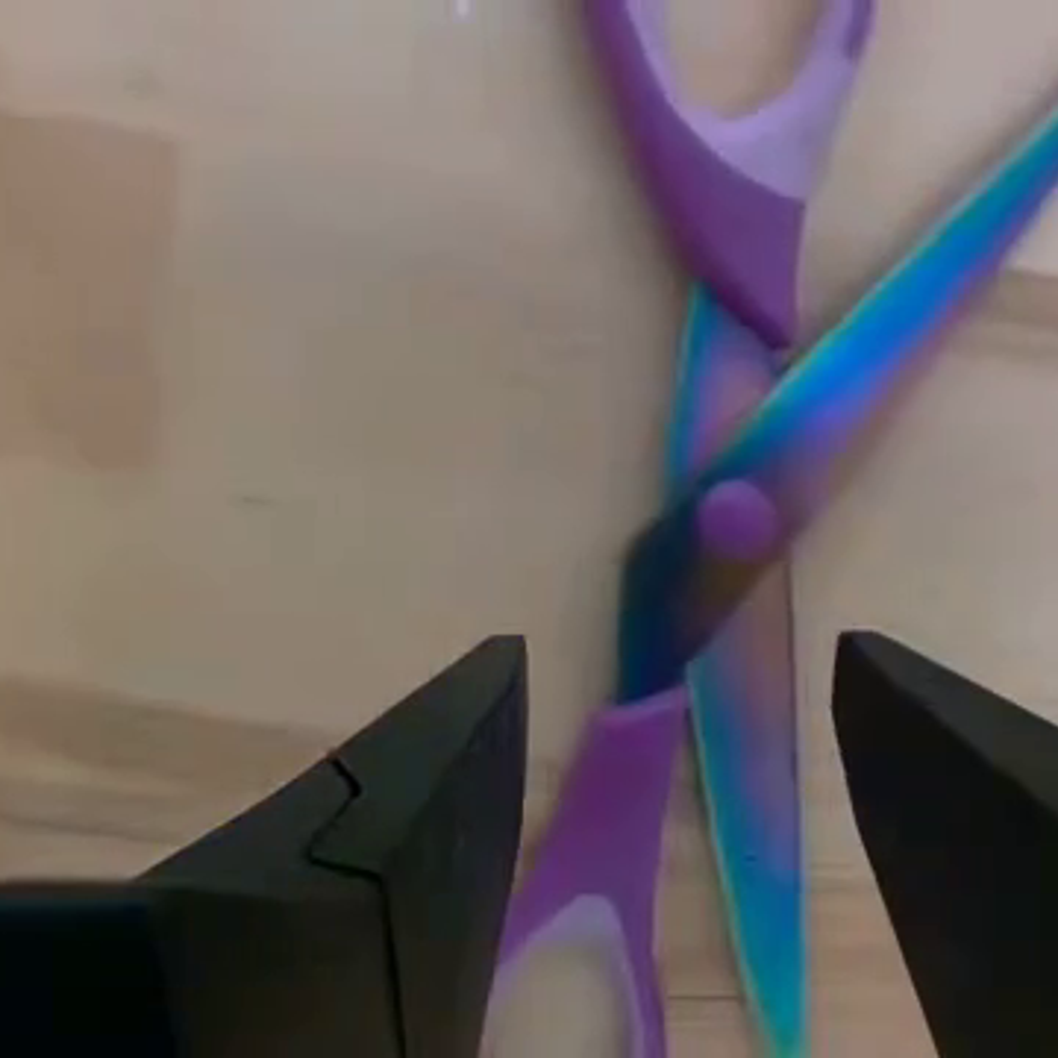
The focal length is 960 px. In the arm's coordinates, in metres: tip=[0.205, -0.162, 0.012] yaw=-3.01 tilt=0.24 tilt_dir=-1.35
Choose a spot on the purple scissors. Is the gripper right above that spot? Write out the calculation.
Purple scissors: at (721, 559)
Spot straight below the gripper: (694, 640)
Error right in the image ≈ 0.003 m
Error up in the image ≈ 0.011 m
Image right, in the arm's axes = (cos(yaw), sin(yaw)) = (cos(-3.01), sin(-3.01)) = (-0.991, -0.131)
Image up, in the arm's axes = (-sin(yaw), cos(yaw)) = (0.131, -0.991)
Move = error right * image right + error up * image up = 0.003 * (-0.991, -0.131) + 0.011 * (0.131, -0.991) = (-0.002, -0.011) m
New position = tip + move = (0.205, -0.162) + (-0.002, -0.011) = (0.203, -0.173) m
Distance to move = sqrt((-0.002)^2 + (-0.011)^2) = 0.011 m
Lined up (within 0.02 m)? 0.011 < 0.02, so yes
